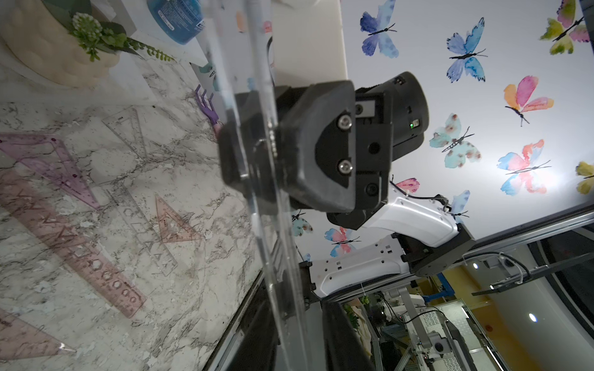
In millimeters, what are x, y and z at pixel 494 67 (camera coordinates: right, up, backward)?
(543, 303, -583)

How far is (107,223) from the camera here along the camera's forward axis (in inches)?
11.82

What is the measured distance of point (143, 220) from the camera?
0.345 meters

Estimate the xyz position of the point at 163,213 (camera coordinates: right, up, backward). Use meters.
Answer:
(-0.239, -0.047, -0.383)

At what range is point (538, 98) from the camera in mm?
583

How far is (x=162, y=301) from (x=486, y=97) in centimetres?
88.7

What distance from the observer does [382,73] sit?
0.631 m

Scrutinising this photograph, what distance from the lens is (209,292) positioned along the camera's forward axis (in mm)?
397

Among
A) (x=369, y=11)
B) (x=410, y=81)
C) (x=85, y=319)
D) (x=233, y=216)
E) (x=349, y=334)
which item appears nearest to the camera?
(x=349, y=334)

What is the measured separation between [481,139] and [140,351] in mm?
895

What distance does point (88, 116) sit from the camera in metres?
0.337

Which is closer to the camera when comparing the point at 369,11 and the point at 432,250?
the point at 432,250

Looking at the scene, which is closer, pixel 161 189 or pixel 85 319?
pixel 85 319

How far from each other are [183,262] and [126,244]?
0.094 m

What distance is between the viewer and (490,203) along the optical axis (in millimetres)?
665

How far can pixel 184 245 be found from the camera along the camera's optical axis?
39.2cm

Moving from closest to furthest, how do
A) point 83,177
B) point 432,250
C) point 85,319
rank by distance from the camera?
point 85,319, point 83,177, point 432,250

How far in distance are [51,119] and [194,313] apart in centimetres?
33.5

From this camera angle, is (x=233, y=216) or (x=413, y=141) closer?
(x=413, y=141)

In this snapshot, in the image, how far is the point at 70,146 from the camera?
0.301 metres

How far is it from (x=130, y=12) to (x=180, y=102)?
0.952 feet

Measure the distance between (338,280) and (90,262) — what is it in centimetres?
38.5

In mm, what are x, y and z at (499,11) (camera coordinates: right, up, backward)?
(524, 422, -553)
